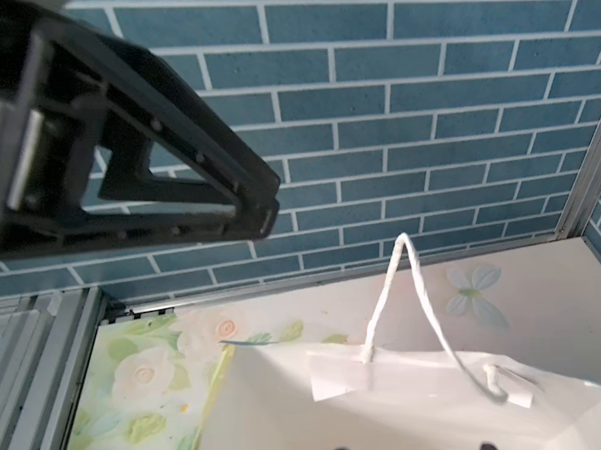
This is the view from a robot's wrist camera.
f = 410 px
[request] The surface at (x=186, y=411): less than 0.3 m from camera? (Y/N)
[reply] N
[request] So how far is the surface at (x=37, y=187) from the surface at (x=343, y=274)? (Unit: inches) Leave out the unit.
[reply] 20
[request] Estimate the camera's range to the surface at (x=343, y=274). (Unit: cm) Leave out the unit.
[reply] 62
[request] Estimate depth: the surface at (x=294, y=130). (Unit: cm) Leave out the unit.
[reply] 49
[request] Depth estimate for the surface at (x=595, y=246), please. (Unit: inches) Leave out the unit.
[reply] 23
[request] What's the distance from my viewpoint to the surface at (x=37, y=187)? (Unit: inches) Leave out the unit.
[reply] 6
